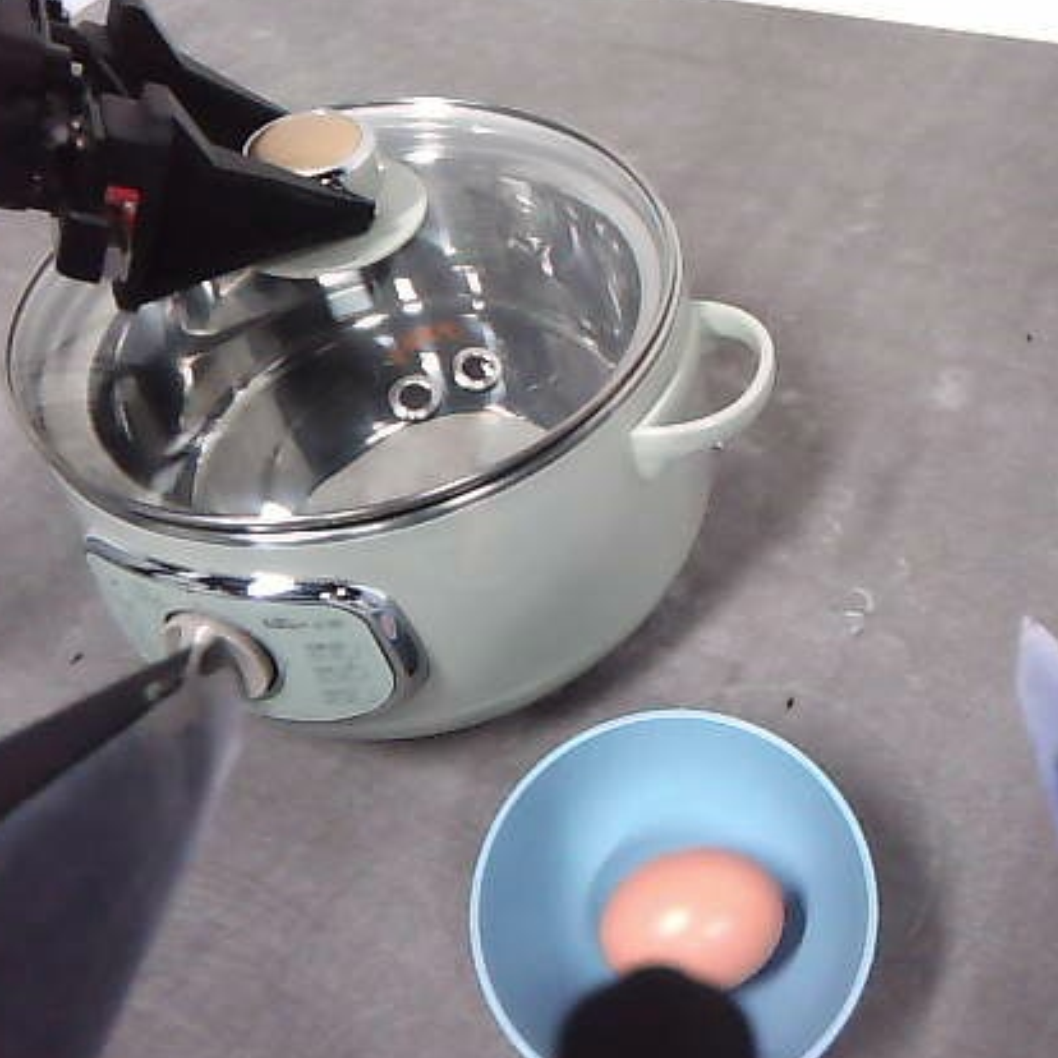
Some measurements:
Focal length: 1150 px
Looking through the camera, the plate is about 37.0 cm away.
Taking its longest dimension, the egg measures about 5.5 cm.
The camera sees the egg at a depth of 35.6 cm.
